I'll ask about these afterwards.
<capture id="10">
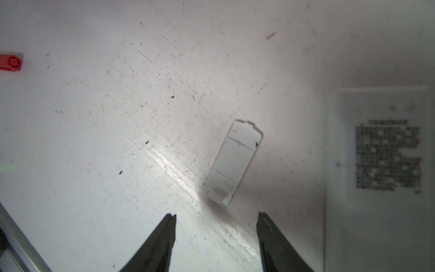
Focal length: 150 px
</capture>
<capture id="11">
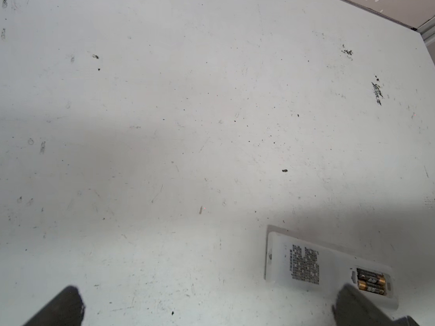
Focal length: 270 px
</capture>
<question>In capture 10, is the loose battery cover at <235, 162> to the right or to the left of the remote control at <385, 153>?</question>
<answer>left</answer>
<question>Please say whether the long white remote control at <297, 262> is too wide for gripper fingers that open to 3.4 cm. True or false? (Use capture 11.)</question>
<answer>true</answer>
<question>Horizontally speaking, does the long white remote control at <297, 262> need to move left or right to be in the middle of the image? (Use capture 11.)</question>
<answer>left</answer>
